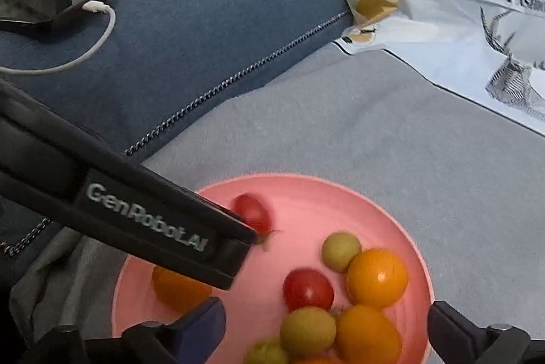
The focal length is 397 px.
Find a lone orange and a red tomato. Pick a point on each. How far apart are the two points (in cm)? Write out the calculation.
Lone orange: at (178, 289), depth ≈ 22.5 cm
Red tomato: at (308, 289), depth ≈ 23.0 cm
Difference in the image plane ≈ 7.9 cm
Depth difference = 23.0 − 22.5 = 0.5 cm
Total distance = √(difference in the image plane² + depth difference²) = √(7.9² + 0.5²) = 7.9 cm
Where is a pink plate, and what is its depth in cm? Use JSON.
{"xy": [405, 244], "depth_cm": 25.8}
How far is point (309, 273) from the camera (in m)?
0.238
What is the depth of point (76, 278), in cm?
22.7
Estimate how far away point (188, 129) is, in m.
0.325
